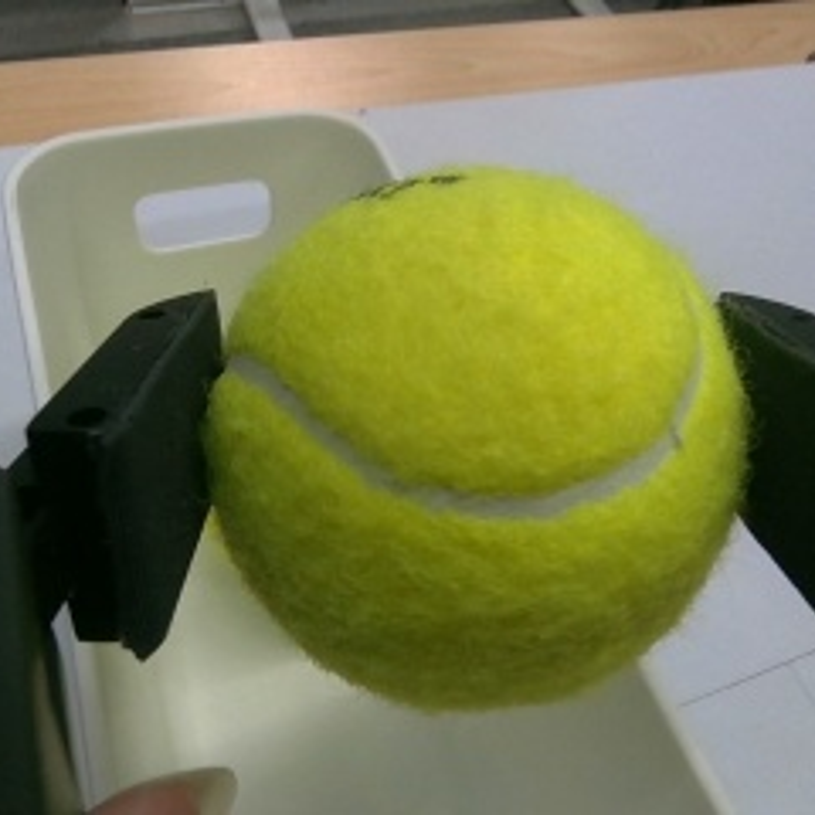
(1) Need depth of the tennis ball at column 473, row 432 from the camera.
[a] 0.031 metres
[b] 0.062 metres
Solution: [b] 0.062 metres
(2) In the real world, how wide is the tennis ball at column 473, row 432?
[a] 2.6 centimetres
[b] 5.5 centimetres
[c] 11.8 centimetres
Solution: [b] 5.5 centimetres
